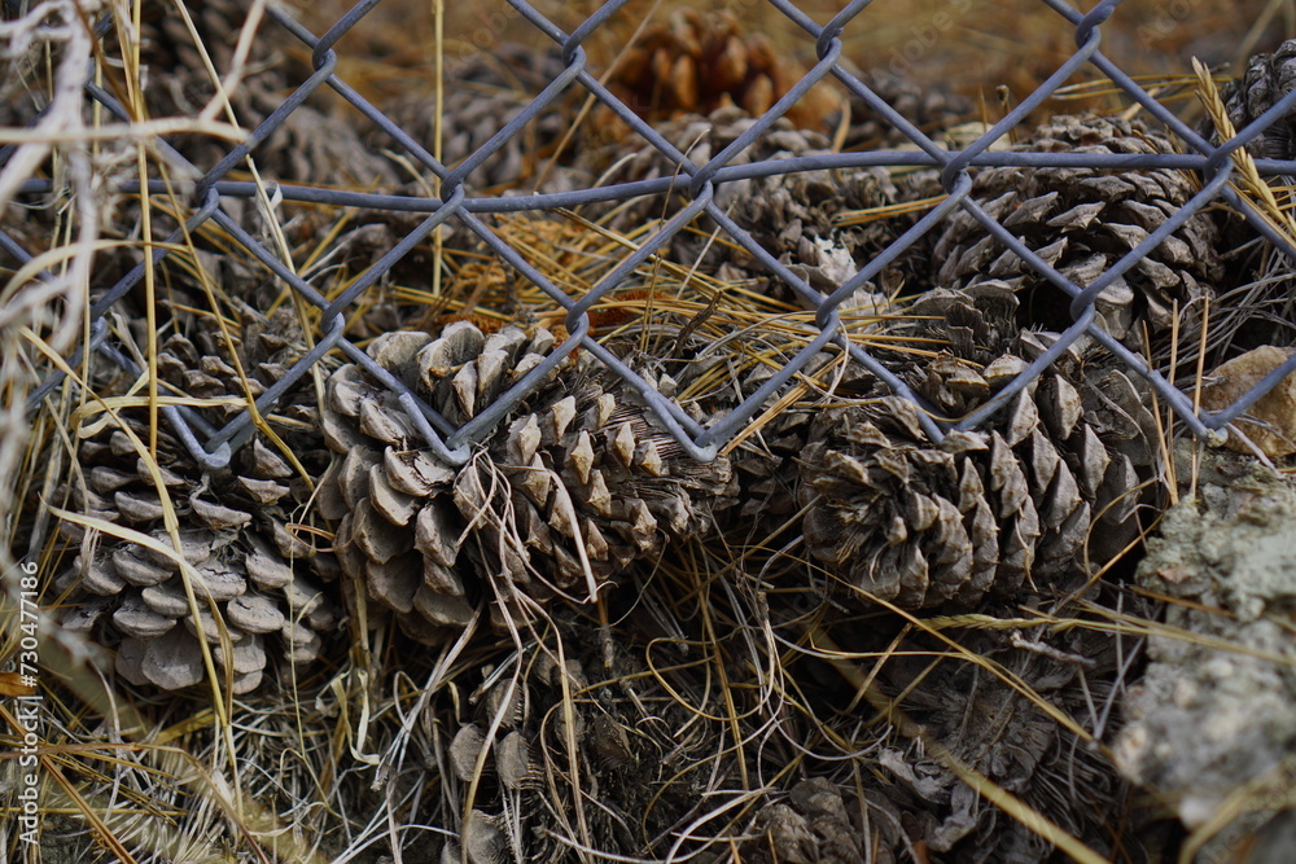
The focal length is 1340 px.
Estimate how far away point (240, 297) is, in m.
0.47
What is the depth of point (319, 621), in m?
0.41
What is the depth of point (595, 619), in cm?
42.2
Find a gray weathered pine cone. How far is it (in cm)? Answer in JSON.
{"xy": [511, 485], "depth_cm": 39.2}
